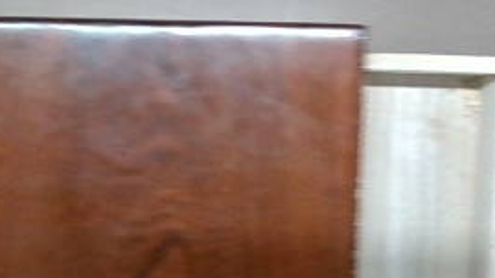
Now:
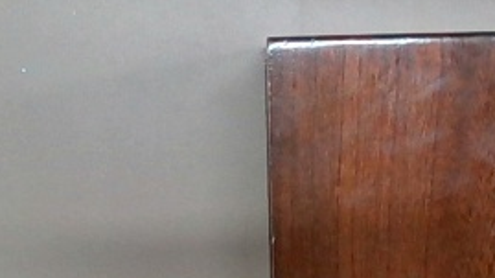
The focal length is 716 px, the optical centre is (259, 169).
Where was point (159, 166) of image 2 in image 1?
out of view
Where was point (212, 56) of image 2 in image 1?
out of view
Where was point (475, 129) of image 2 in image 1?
[96, 121]
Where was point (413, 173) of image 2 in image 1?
[30, 165]
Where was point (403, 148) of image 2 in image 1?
[20, 137]
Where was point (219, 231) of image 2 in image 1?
out of view
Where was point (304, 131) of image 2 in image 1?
out of view
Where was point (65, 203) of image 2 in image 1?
out of view
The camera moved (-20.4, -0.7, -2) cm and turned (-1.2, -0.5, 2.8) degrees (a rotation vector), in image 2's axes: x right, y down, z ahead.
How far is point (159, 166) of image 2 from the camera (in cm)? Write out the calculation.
In image 1: out of view, so can't triangulate
Depth ≈ 60.7 cm
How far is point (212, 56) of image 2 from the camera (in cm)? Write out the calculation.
In image 1: out of view, so can't triangulate
Depth ≈ 59.4 cm
